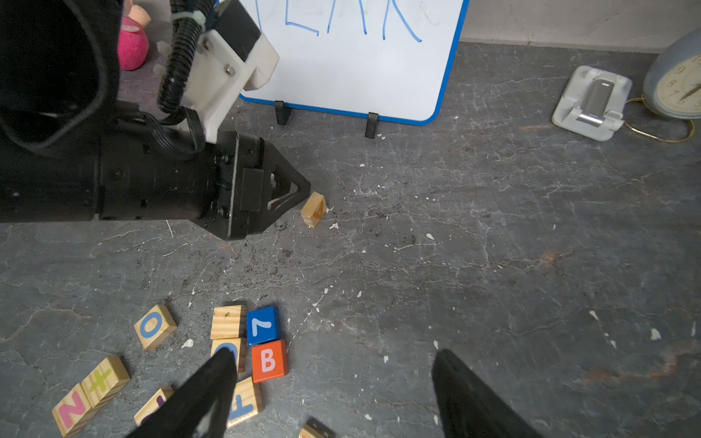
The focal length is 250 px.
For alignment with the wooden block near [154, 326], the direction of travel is left.
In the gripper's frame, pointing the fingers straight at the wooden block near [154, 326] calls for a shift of 0.195 metres to the left and 0.122 metres down.
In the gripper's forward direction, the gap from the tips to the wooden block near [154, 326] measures 0.120 metres.
